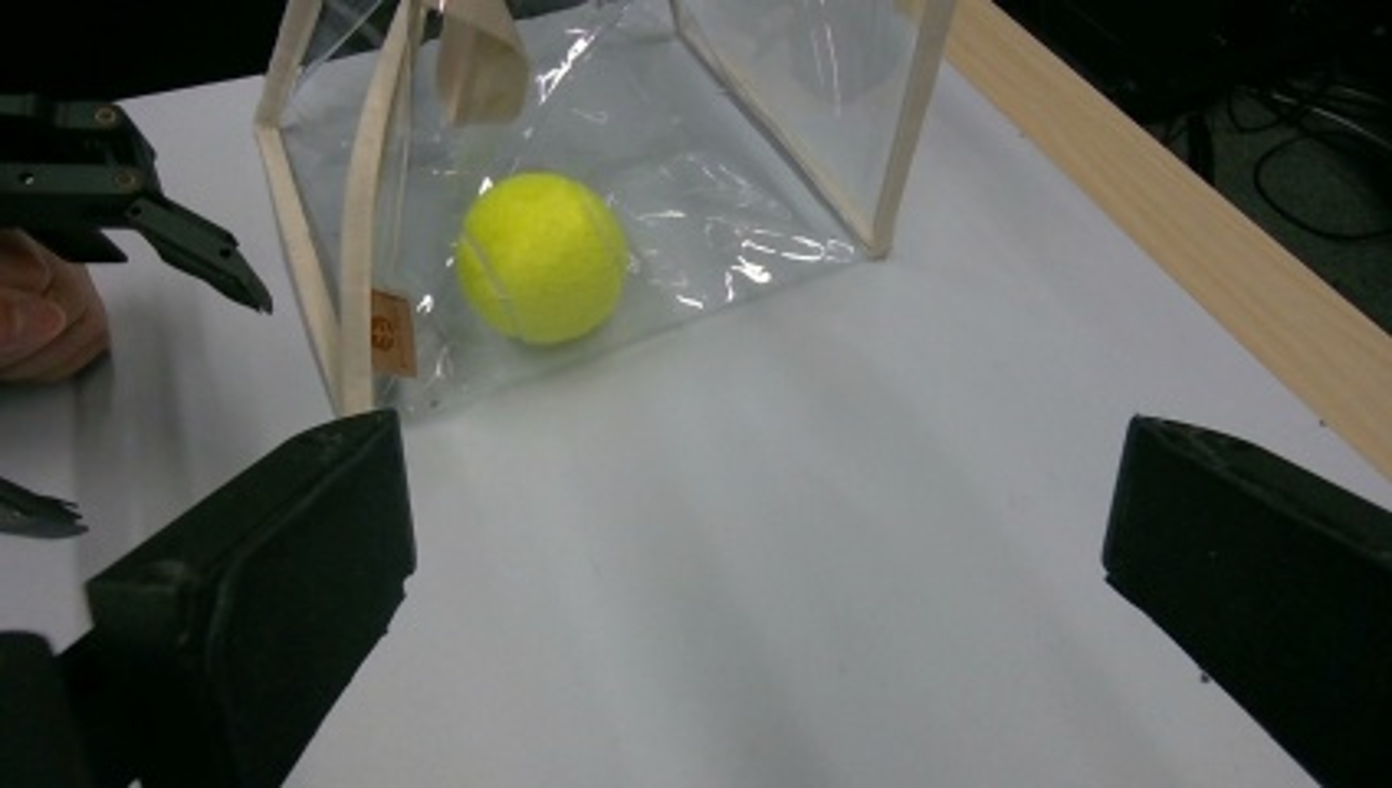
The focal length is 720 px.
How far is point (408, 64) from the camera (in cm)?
24.2
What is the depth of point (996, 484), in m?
0.277
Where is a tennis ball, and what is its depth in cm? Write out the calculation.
Position in the image: (543, 247)
Edge pixels: (541, 172), (541, 343)
Apparent size = 343 − 172 = 171 px
Real size ≈ 6.4 cm
Distance = focal length × real size / apparent size = 720 × 6.4 / 171 = 26.9 cm
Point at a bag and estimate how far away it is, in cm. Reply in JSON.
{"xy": [727, 109], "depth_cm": 39.3}
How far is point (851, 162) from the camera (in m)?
0.356
